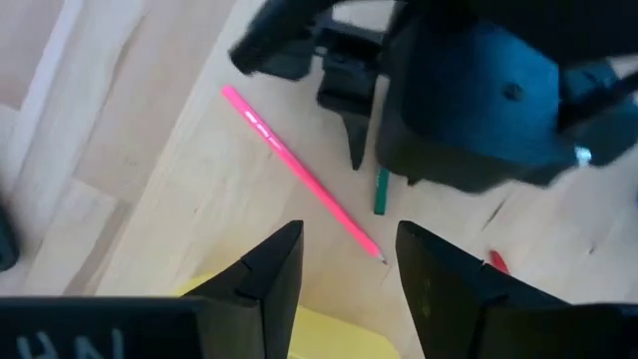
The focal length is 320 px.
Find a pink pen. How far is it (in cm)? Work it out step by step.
Location: (237, 103)
Opposite edges: (224, 86), (386, 264)
Span in pixels = sqrt((386 - 224)^2 + (264 - 86)^2) = 241 px
True span ≈ 17.4 cm
Distance from the camera = focal length * true span / span in pixels = 320 * 17.4 / 241 = 23.1 cm
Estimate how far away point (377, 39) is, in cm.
14.9
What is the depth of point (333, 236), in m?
0.241
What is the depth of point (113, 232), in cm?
22.8
